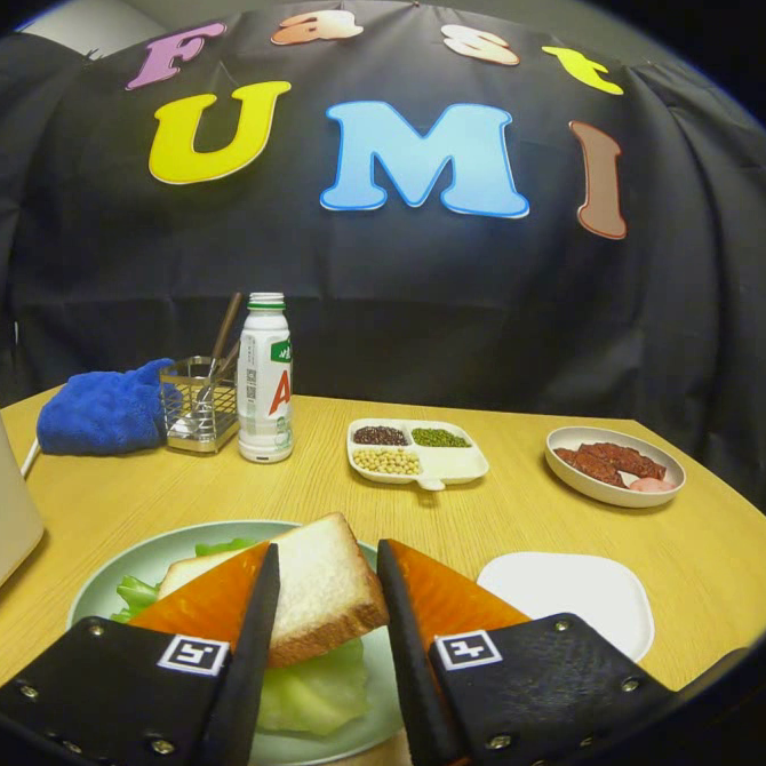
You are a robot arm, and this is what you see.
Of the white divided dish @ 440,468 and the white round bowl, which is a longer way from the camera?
white round bowl

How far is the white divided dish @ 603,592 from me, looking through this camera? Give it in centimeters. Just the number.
18.7

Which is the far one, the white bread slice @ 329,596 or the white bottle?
white bottle

